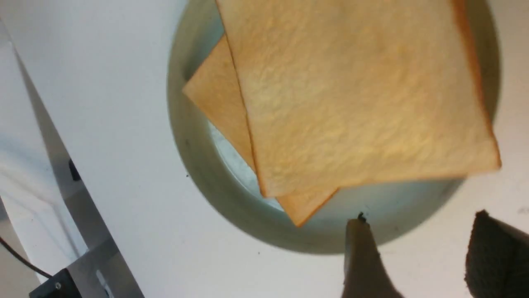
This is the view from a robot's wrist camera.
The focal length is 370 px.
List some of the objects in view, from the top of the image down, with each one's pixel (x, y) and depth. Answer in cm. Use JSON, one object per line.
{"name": "toast bread slice", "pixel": [213, 88], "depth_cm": 23.7}
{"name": "toast bread slice", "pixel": [334, 92], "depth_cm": 18.8}

